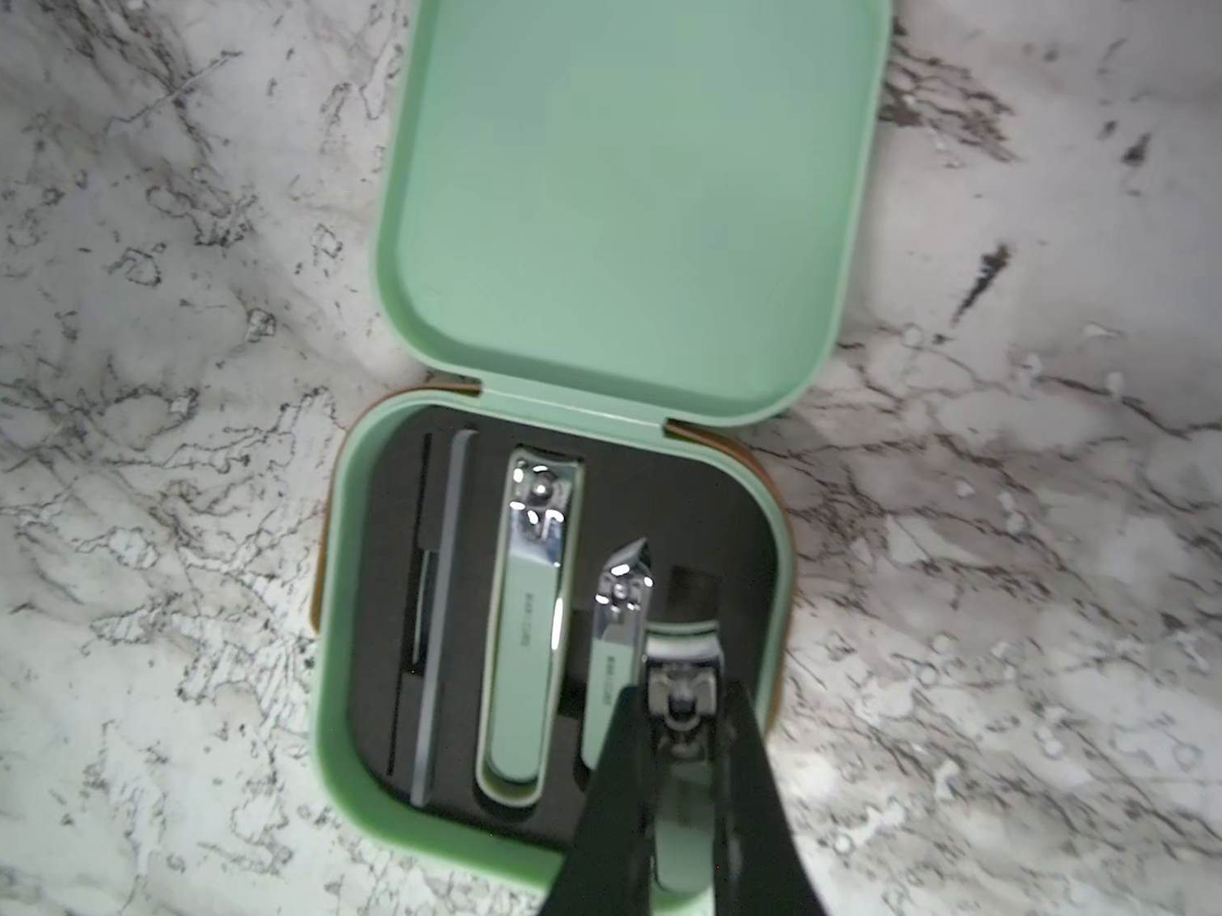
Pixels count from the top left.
1. What is the direct line distance between the lid at pixel <645, 87> and the small clipper at pixel <541, 482>? [inches] Return JSON.
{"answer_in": 3.6}
2. Is the small clipper at pixel <541, 482>'s width under 1.5 in? Return JSON.
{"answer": true}
3. What is the length of the small clipper at pixel <541, 482> at its widest or tallest, whichever is longer? [inches] Return JSON.
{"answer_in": 3.1}
